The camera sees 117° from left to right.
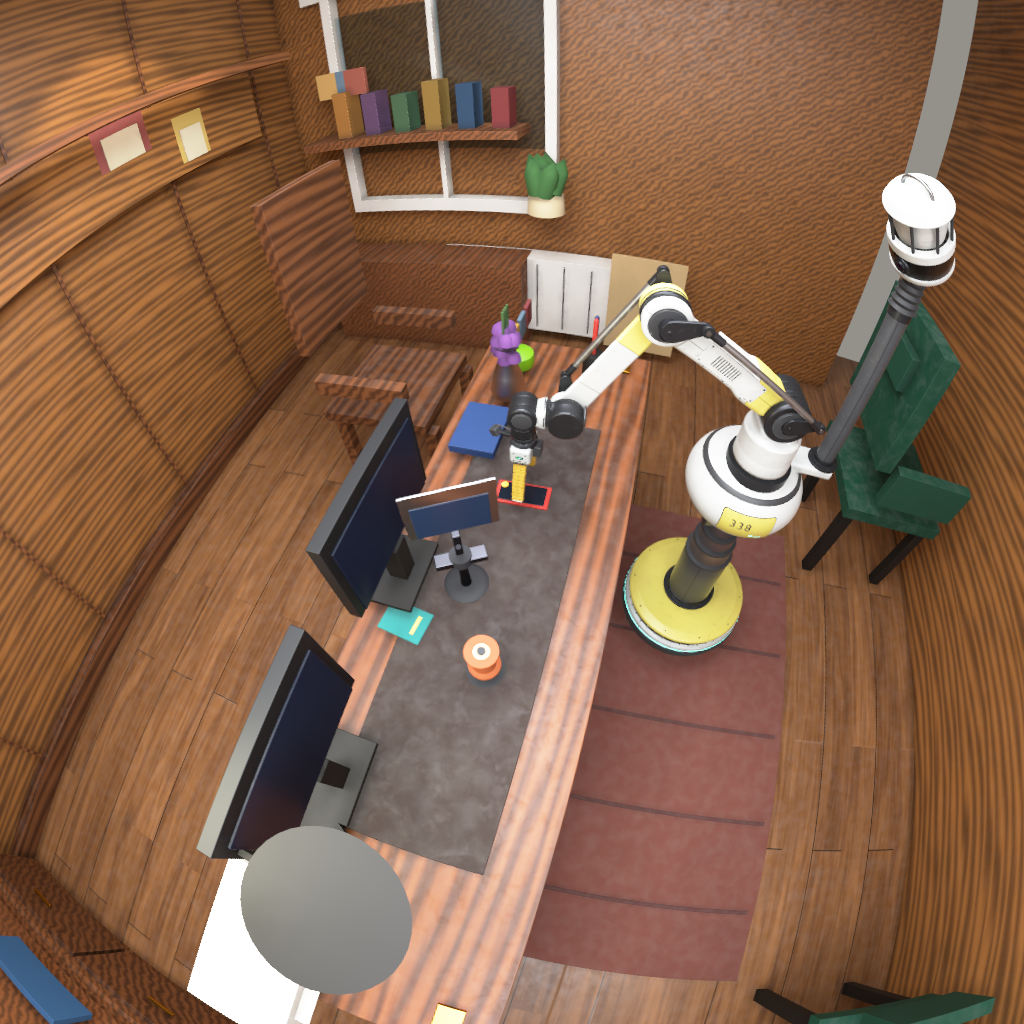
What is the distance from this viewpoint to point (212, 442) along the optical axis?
249.6 centimetres

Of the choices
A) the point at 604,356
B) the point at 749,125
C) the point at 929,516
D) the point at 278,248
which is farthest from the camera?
the point at 749,125

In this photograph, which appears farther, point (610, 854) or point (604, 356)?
point (610, 854)

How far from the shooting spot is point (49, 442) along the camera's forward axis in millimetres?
1445

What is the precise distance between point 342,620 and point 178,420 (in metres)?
1.412

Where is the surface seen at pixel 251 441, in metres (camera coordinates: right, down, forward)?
(-1.550, -0.419, 2.682)

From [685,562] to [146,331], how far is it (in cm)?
254.7

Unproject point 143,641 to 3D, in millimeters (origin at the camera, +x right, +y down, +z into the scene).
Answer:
(-1802, 633, 1927)

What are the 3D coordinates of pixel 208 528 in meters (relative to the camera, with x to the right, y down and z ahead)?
(-1.608, 0.087, 2.316)

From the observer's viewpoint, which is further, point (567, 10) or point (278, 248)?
point (567, 10)

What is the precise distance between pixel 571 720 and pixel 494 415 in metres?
0.920

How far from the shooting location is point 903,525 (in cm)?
161.0

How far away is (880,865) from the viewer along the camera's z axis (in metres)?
1.243

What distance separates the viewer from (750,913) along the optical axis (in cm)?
123.5

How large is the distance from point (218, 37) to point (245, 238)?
1.234m

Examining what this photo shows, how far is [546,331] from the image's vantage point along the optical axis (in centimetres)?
318.3

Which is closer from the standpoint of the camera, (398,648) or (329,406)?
(398,648)

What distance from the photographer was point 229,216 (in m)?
2.092

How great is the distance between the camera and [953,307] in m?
1.651

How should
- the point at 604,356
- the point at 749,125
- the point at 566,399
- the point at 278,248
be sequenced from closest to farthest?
the point at 604,356 < the point at 566,399 < the point at 278,248 < the point at 749,125

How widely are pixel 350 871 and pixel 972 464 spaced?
8.277 ft

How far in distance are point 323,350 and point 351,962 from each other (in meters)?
3.419

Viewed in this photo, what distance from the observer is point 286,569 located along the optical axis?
85.18 inches
